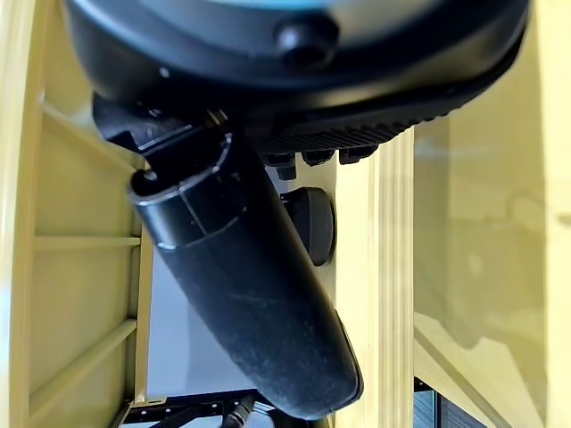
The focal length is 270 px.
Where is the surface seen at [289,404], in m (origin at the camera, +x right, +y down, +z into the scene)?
(0.003, 0.065, 0.095)

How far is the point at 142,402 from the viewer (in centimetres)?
63.5

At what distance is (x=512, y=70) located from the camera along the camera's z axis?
0.538m

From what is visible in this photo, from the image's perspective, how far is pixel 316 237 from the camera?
42.4 centimetres

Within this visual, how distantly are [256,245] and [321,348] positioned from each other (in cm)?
4.4

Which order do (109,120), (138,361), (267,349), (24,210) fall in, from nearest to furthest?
(109,120) → (267,349) → (24,210) → (138,361)

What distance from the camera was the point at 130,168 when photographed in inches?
22.52

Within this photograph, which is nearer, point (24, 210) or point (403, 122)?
point (403, 122)

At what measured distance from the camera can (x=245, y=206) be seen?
0.221 feet

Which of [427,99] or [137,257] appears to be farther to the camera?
[137,257]

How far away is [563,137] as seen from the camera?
45.2 cm

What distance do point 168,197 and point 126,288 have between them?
67.1 centimetres

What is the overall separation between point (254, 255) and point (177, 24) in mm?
50

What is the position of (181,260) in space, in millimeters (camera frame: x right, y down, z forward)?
(-26, 10, 70)

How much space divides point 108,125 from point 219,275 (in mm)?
43

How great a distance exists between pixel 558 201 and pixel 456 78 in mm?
597

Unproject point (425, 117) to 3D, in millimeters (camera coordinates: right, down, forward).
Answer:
(37, -27, 70)

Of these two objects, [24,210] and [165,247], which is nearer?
[165,247]

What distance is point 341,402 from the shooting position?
9.8cm

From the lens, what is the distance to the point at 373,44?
49 millimetres

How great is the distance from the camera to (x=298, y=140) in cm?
8.0

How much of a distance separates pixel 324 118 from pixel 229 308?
56mm

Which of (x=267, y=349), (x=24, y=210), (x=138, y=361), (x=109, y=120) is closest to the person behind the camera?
(x=109, y=120)
